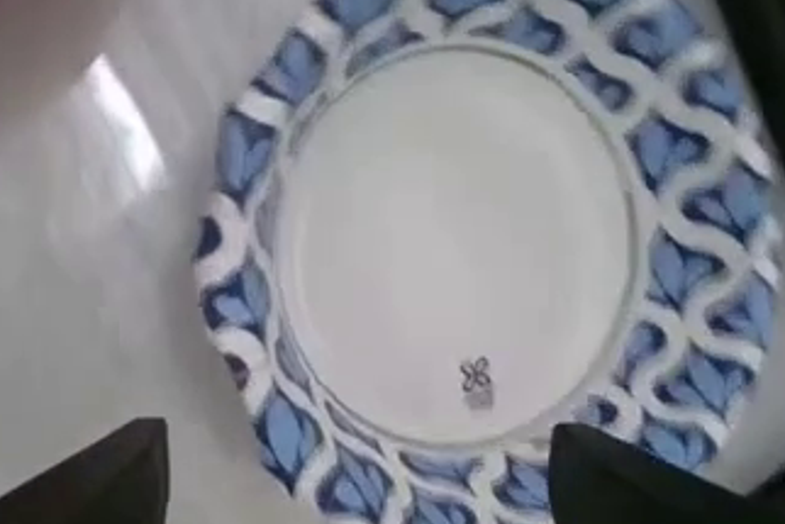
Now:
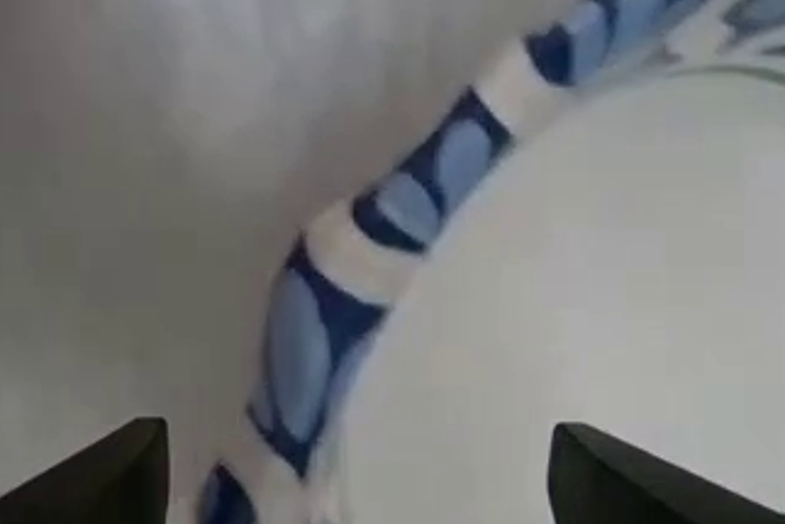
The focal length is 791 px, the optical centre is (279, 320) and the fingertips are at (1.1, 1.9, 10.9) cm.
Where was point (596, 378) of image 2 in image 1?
[435, 265]
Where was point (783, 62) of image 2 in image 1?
[485, 40]
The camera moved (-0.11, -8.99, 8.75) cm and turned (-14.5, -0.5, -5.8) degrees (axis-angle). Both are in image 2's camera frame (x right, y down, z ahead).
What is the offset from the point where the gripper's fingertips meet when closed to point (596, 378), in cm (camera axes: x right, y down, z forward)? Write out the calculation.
Same point in image 1: (435, 265)
Lens distortion: small
Corrected for the turn = (435, 265) rotated by (14.5, 0.5, 5.8) degrees = (466, 73)
Disparity in y = 73 − 378 = -305 px
Pixels from centre = 73 − 320 = -247 px
Depth = (focal length × move down − pixels from centre × move ahead) ÷ disparity = (791 × (-8.99) − (-247) × 8.75) ÷ (-305) = (-7111.09 − (-2161.25)) ÷ (-305) = -4949.84 ÷ (-305) = 16.2 cm
Right of the camera = (x − centre x) × depth ÷ focal length = (596 − 279) × 16.2 ÷ 791 = 6.5 cm
Down from the camera = (y − centre y) × depth ÷ focal length = (378 − 320) × 16.2 ÷ 791 = 1.2 cm
From the fingertips = (right, down, depth) − fingertips = (6.5, 1.2, 16.2) − (1.1, 1.9, 10.9) = (5.4, -0.7, 5.3) cm
Between the fingers? no
